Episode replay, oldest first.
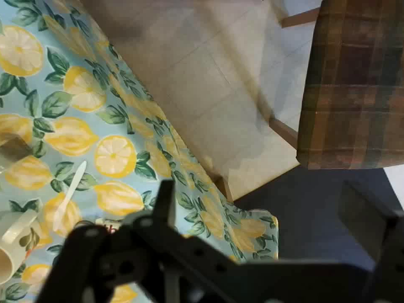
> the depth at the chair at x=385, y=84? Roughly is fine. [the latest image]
approx. 834 millimetres
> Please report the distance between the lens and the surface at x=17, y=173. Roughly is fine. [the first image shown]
approx. 544 millimetres
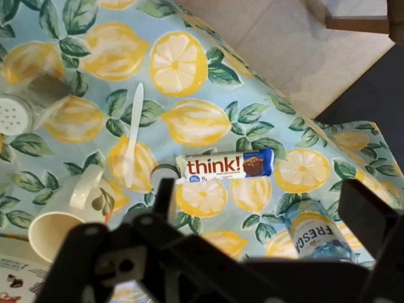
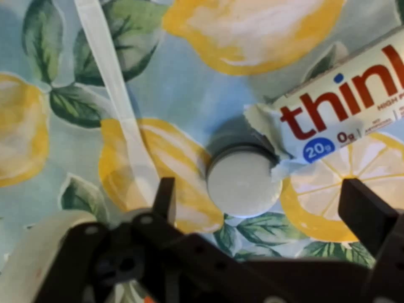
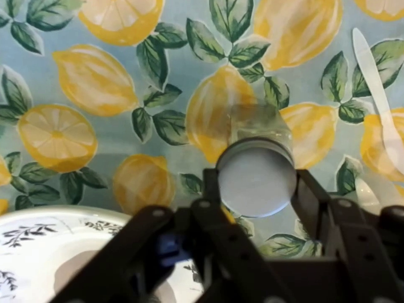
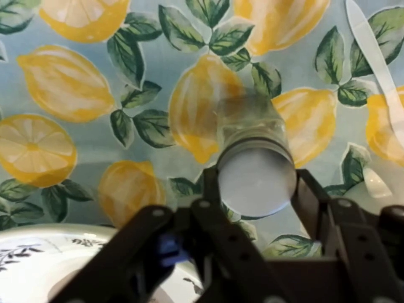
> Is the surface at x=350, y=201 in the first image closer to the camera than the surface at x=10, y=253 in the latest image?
yes
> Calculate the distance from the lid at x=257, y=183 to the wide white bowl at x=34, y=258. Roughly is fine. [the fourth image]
approx. 312 millimetres
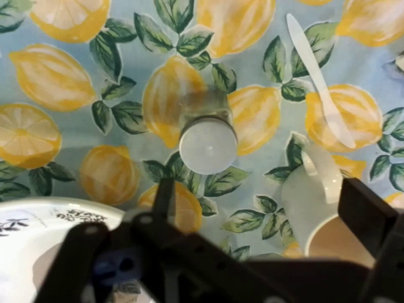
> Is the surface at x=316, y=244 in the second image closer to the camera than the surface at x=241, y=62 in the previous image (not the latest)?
no
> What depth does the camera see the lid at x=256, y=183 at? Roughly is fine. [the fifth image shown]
approx. 164 millimetres
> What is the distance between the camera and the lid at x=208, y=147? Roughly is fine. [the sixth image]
approx. 223 millimetres
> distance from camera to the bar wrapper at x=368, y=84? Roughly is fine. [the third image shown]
approx. 137 millimetres
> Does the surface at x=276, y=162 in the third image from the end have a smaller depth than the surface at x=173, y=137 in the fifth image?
yes
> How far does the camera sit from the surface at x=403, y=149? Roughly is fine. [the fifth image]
approx. 270 millimetres
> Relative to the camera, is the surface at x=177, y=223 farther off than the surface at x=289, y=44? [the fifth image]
no
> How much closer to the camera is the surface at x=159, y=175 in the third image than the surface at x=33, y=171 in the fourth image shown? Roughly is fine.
148 millimetres
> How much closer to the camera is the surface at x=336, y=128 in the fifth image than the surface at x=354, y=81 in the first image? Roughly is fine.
562 millimetres
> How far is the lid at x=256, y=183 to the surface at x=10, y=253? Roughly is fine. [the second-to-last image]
approx. 269 millimetres
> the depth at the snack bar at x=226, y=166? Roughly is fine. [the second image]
approx. 421 millimetres
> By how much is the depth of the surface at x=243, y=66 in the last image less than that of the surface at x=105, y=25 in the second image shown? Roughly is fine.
65 millimetres
